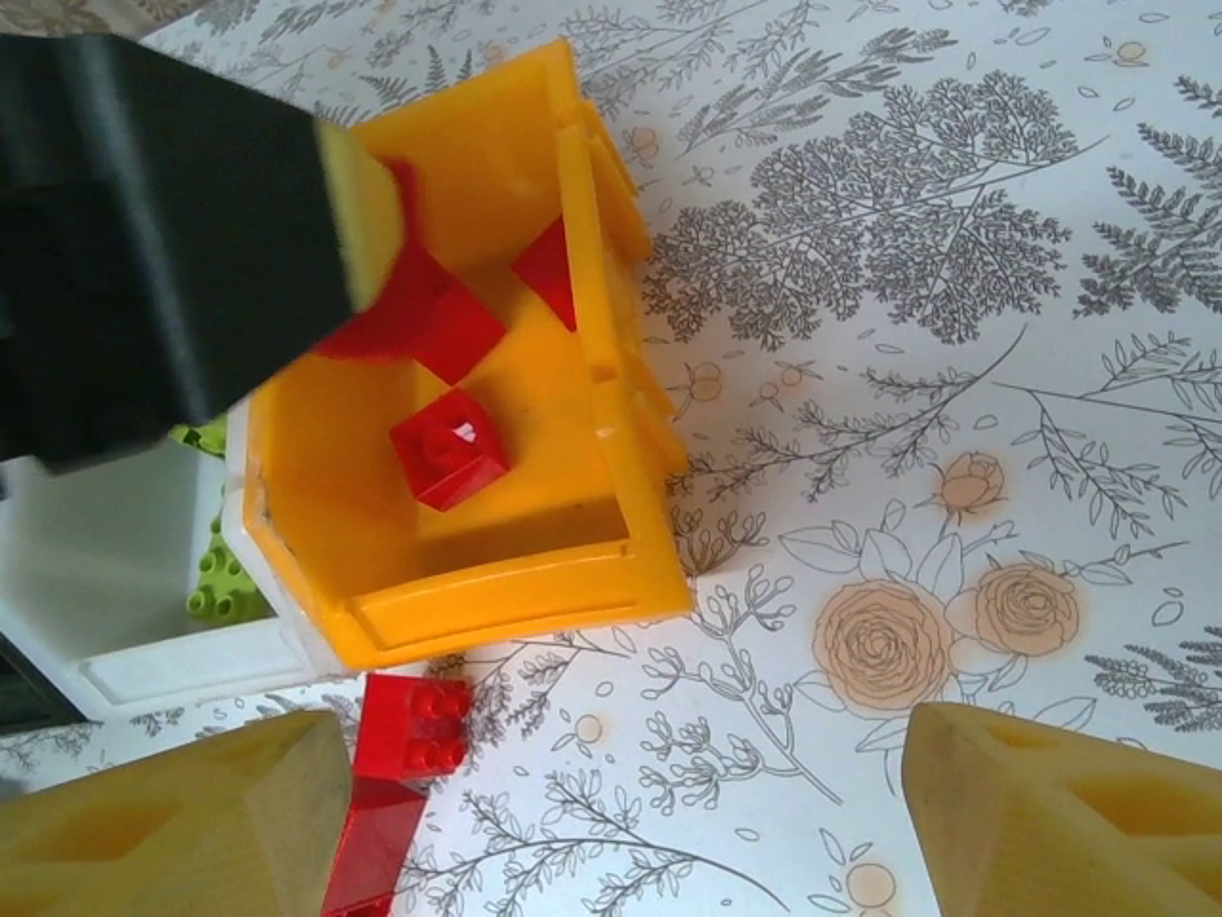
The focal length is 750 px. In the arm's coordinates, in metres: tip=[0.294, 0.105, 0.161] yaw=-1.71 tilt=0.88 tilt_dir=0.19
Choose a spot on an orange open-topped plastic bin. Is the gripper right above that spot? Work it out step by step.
Orange open-topped plastic bin: at (579, 488)
Spot straight below the gripper: (804, 743)
Offset right in the picture ≈ -0.070 m
Offset up in the picture ≈ 0.088 m
Picture right, in the arm's axes = (cos(yaw), sin(yaw)) = (cos(-1.71), sin(-1.71)) = (-0.139, -0.990)
Picture up, in the arm's axes = (-sin(yaw), cos(yaw)) = (0.990, -0.139)
Move = offset right × picture right + offset up × picture up = -0.070 × (-0.139, -0.990) + 0.088 × (0.990, -0.139) = (0.097, 0.057) m
New position = tip + move = (0.294, 0.105) + (0.097, 0.057) = (0.391, 0.162) m
Distance to move = √(0.097² + 0.057²) = 0.113 m
Lined up (within 0.02 m)? 0.113 ≥ 0.02, so no
